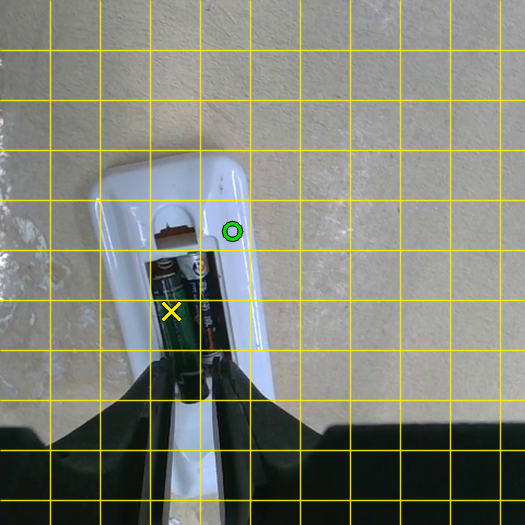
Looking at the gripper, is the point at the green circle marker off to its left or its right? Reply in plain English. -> For the point at the green circle marker, it's right.
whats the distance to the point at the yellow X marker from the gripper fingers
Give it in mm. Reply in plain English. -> 15 mm in a straight line.
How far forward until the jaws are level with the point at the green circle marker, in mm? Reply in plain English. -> Approximately 25 mm.
